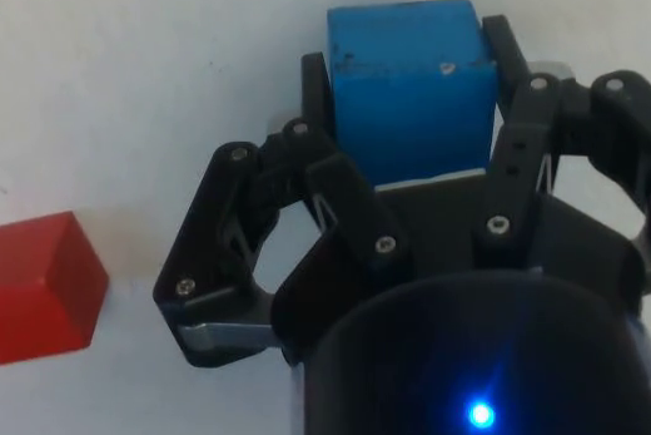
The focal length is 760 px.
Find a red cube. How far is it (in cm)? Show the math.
Position in the image: (30, 286)
Edges: (13, 223), (42, 356)
Size in the image = √((42 − 13)² + (356 − 223)²) = 136 px
Physical size ≈ 6.7 cm
Depth = focal length × physical size / size in the image = 760 × 6.7 / 136 = 37.4 cm
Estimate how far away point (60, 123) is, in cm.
34.8
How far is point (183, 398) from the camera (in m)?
0.471
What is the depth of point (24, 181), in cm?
36.8
